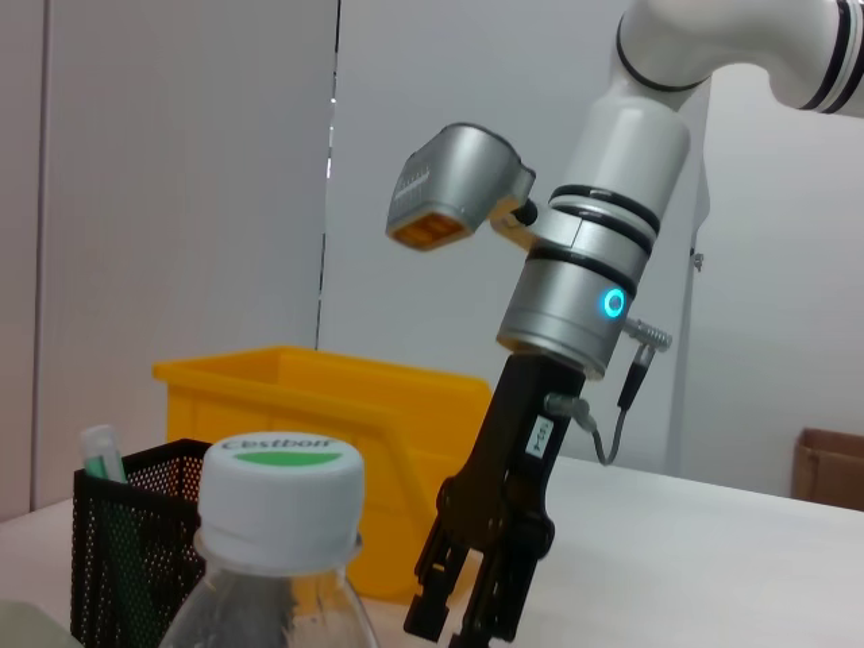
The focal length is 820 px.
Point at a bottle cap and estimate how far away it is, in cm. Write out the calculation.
Location: (280, 498)
Opposite edges: (199, 500), (360, 506)
Size in pixels = √((360 − 199)² + (506 − 500)²) = 161 px
Physical size ≈ 3.1 cm
Distance from the camera = focal length × physical size ÷ size in pixels = 820 × 3.1 ÷ 161 = 15.8 cm
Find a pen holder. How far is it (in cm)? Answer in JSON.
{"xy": [137, 563], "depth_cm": 34.2}
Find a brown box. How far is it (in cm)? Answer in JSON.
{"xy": [829, 458], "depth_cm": 209.6}
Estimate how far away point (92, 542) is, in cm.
34.9
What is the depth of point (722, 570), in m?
0.593
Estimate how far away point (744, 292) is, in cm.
221.9
